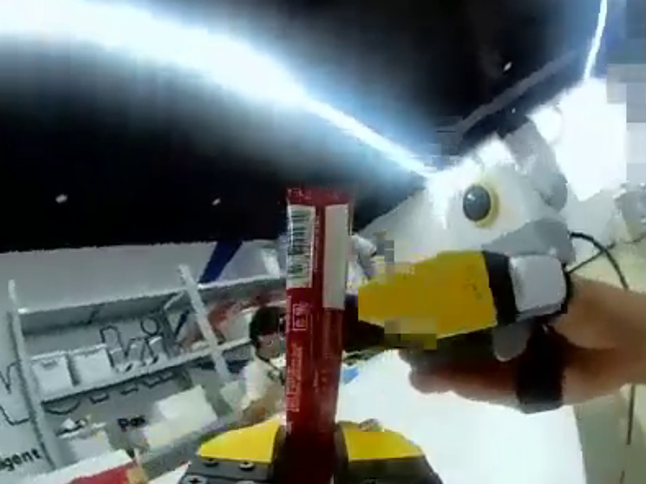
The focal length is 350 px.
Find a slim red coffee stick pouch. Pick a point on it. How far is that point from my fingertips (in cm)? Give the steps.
Where the fingertips would meet: at (313, 398), depth ≈ 12.4 cm
Slim red coffee stick pouch: at (319, 211), depth ≈ 11.3 cm
Forward = object depth − fingertip depth = 11.3 − 12.4 = -1.1 cm
Right of the fingertips ≈ 0.2 cm
Down from the fingertips ≈ -6.8 cm
Straight-line distance = √(forward² + right² + down²) = √((-1.1)² + 0.2² + (-6.8)²) = 6.9 cm
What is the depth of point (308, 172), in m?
3.870
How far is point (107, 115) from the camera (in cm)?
174.6
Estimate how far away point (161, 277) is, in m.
3.290
